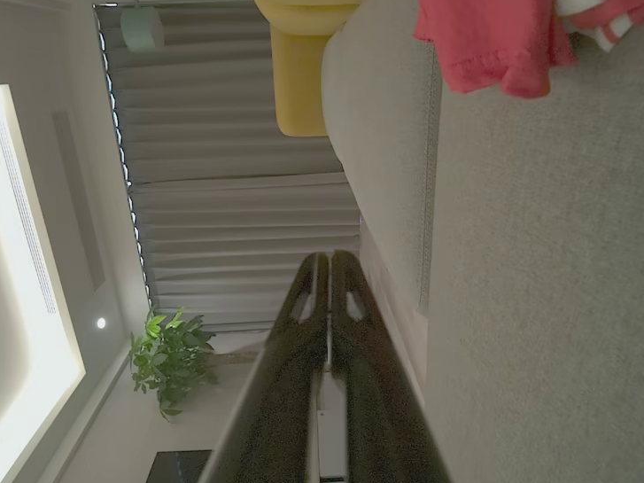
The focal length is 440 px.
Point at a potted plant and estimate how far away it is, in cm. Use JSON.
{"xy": [169, 354], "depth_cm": 344.6}
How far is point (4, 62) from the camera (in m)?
2.720
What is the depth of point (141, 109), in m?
3.642
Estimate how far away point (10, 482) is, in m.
2.445
